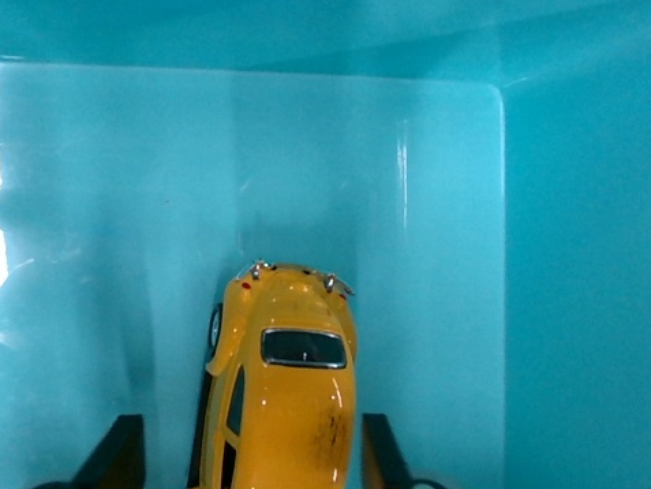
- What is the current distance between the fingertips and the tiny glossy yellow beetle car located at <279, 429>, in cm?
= 2.6
